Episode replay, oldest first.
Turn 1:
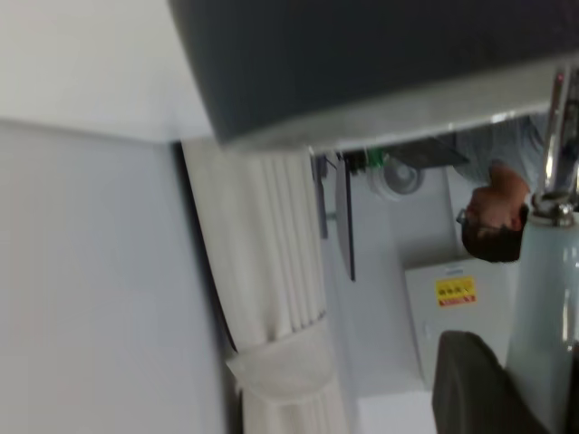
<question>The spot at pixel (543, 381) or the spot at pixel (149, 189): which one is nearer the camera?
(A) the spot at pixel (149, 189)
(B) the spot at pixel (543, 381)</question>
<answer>B</answer>
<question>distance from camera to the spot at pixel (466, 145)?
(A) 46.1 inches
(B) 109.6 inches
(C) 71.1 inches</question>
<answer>C</answer>
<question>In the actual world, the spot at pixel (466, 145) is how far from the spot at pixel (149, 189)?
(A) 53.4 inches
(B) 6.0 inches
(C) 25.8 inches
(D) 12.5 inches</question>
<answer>A</answer>
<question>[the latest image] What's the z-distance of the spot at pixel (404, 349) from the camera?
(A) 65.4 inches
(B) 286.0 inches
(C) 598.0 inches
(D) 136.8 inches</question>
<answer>D</answer>
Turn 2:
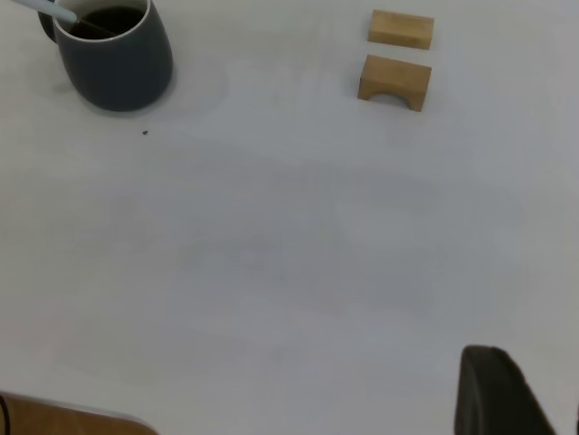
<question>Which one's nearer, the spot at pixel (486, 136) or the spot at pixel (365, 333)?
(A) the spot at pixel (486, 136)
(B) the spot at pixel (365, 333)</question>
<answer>B</answer>
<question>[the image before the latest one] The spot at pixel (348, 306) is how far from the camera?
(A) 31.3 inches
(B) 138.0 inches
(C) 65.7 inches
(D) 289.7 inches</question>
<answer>B</answer>
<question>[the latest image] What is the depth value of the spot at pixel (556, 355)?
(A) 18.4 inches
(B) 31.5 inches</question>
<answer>A</answer>
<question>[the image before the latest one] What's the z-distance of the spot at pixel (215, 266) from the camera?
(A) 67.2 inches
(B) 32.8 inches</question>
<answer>B</answer>
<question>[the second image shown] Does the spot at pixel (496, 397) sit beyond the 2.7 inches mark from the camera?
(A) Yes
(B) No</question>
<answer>A</answer>
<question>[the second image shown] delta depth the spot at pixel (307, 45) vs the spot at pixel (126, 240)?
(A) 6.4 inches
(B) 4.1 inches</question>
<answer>B</answer>
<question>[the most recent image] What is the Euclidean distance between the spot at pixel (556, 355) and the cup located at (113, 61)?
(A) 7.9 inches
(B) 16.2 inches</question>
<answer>B</answer>
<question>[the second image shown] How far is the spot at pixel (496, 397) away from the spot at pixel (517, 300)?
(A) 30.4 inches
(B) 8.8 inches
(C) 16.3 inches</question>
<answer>C</answer>
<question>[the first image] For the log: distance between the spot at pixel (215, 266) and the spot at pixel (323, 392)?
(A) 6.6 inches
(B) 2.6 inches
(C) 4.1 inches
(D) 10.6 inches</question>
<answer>D</answer>
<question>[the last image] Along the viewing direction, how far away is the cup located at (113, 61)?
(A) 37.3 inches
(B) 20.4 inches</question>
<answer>B</answer>
